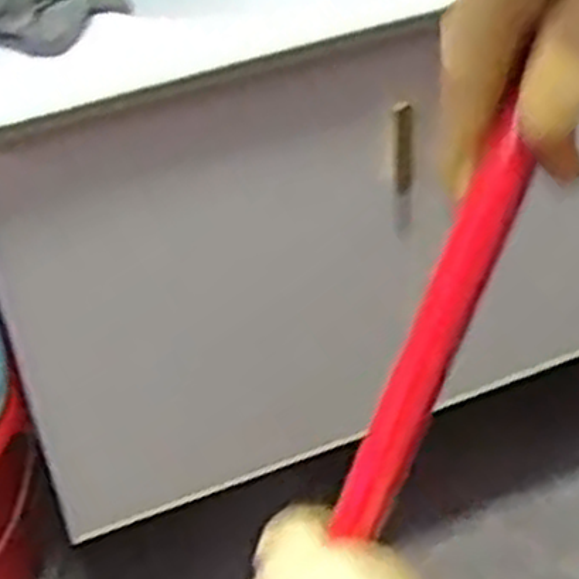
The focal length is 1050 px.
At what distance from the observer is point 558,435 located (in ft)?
5.252

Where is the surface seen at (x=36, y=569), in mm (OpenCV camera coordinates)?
(-309, 340, 1300)

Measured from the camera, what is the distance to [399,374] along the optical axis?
430mm

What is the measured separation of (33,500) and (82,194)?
0.527 metres

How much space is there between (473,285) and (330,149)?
49.0 cm

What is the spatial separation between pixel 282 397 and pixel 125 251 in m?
0.285

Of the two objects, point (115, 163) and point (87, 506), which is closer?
point (115, 163)

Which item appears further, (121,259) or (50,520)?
(50,520)

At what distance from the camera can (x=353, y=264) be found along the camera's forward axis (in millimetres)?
1011

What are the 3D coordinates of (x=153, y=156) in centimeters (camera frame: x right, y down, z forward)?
(-10.4, -10.1, 79.4)

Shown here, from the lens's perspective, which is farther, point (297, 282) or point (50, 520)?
point (50, 520)

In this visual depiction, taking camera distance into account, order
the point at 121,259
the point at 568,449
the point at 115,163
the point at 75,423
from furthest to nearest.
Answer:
the point at 568,449 → the point at 75,423 → the point at 121,259 → the point at 115,163

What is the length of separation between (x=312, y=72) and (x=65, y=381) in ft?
1.167

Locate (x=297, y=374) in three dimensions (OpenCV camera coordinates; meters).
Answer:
(0.008, 0.085, 1.067)

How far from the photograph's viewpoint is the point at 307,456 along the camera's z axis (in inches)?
44.43

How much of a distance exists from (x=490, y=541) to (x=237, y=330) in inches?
23.66

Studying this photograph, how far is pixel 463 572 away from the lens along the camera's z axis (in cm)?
140.1

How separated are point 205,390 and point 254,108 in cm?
32.7

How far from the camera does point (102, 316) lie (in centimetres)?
90.5

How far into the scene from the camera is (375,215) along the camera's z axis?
97.9 cm

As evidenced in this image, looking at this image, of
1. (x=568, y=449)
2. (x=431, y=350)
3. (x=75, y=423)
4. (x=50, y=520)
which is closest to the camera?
(x=431, y=350)

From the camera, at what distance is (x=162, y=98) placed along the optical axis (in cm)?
75.1

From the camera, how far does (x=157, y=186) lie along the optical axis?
32.46 inches
